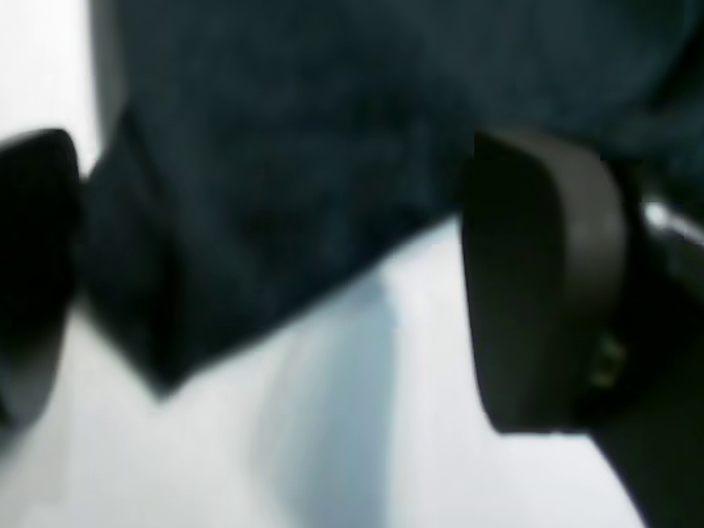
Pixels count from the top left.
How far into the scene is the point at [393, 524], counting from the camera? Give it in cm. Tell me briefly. Looks like 12.8 cm.
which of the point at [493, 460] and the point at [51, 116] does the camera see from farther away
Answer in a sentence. The point at [493, 460] is the more distant one.
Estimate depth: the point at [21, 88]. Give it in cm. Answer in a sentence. I'd estimate 10.5 cm.
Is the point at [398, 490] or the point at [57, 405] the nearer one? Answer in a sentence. The point at [57, 405] is in front.
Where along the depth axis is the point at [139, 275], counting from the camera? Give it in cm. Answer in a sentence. That's 11.2 cm.
